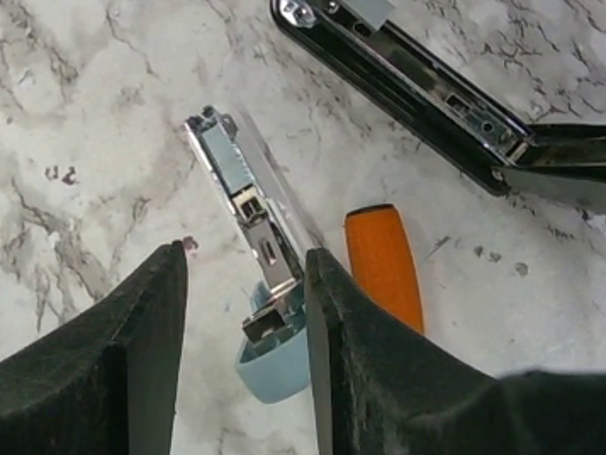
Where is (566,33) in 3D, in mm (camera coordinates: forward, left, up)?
(306, -121, 90)

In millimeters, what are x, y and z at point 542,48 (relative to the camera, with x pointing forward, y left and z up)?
(307, -111, 83)

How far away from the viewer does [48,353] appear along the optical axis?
8.8cm

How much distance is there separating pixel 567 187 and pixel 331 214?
11.8 cm

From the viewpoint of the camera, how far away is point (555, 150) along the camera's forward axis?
0.246m

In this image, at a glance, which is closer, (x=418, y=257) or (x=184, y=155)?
(x=418, y=257)

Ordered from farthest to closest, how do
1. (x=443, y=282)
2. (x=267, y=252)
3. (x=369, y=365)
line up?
(x=443, y=282) → (x=267, y=252) → (x=369, y=365)

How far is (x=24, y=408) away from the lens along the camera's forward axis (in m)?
0.063

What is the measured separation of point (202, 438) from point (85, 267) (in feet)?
0.343

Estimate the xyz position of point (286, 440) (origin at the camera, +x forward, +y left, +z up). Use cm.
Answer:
(30.6, 0.8, -9.5)

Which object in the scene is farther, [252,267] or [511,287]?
[252,267]

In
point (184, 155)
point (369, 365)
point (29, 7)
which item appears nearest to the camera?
point (369, 365)

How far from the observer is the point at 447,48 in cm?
31.7

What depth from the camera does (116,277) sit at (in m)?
0.336

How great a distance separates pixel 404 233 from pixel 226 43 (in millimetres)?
139

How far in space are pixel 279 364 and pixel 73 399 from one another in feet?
0.429

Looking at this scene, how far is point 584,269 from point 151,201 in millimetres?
205

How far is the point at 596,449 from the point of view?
33mm

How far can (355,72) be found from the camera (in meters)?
0.315

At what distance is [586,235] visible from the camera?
29.2 cm

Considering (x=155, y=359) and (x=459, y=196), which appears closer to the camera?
(x=155, y=359)

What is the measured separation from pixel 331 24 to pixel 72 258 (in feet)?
0.584

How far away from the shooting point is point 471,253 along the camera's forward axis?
11.85 inches
